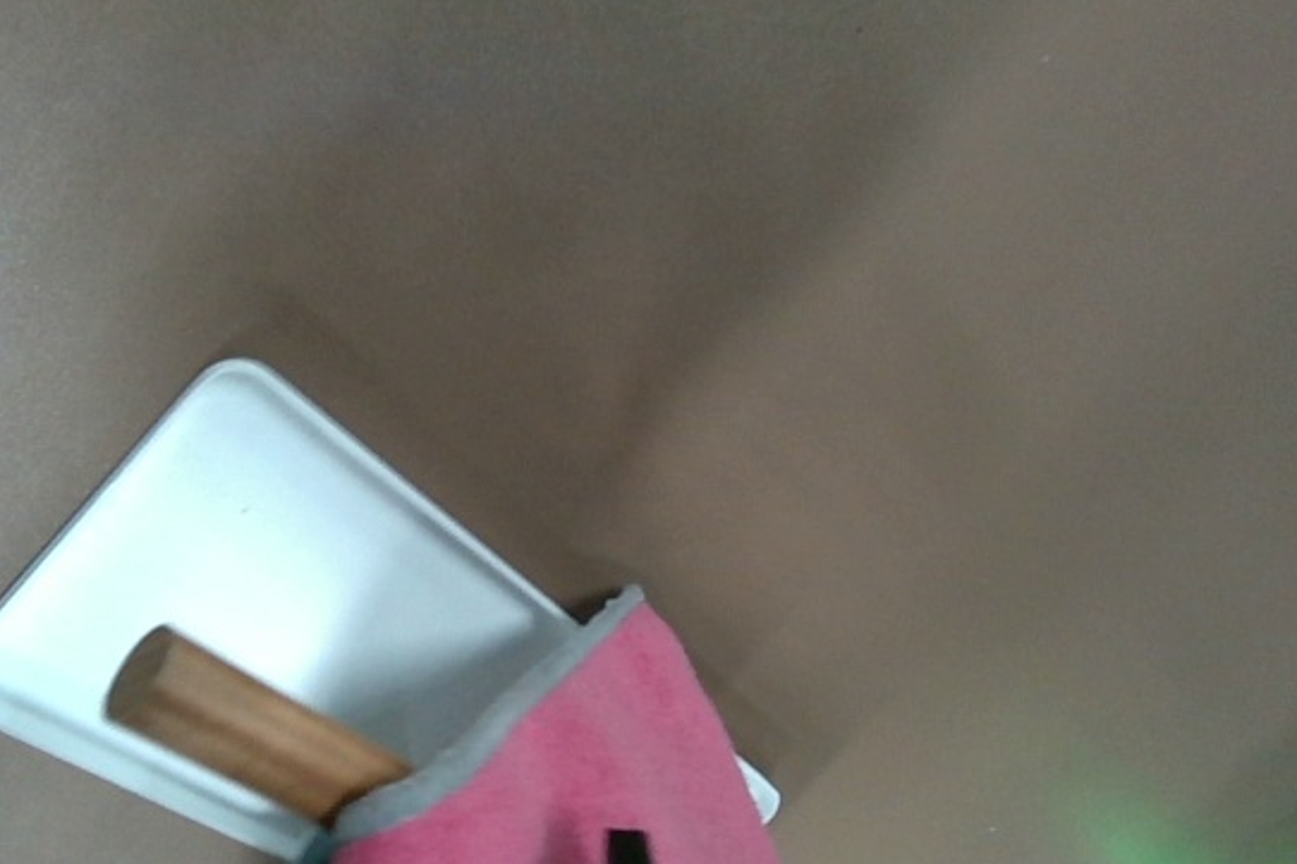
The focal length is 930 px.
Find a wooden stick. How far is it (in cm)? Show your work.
Location: (178, 692)
Edge pixels: (122, 663), (361, 796)
Size in pixels = sqrt((361 - 122)^2 + (796 - 663)^2) = 274 px
Physical size: about 3.7 cm
Depth = focal length * physical size / size in pixels = 930 * 3.7 / 274 = 12.6 cm
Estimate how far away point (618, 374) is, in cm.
23.8
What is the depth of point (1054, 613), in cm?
34.0
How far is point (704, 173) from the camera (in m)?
0.22
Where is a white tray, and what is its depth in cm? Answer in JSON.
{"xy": [252, 527], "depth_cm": 22.0}
